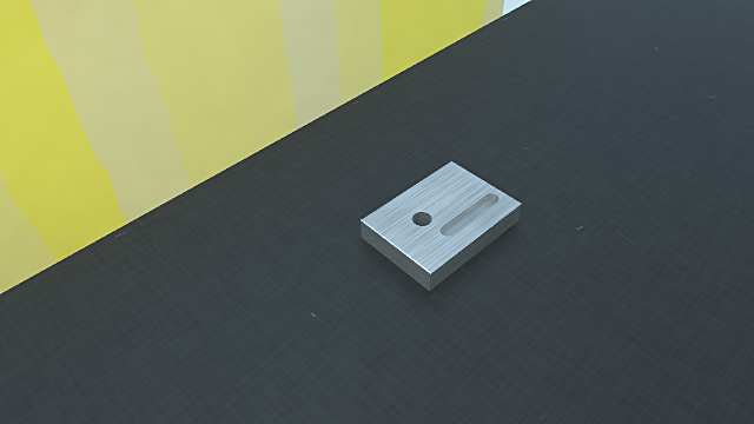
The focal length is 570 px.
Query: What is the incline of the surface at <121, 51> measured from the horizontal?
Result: 90 deg
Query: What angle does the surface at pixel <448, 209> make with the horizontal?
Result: 0 deg
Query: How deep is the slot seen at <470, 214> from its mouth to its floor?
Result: 0.2 inches
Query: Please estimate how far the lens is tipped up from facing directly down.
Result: 46 deg
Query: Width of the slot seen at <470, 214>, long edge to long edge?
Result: 0.4 inches
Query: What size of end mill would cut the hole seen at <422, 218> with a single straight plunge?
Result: 0.6 inches
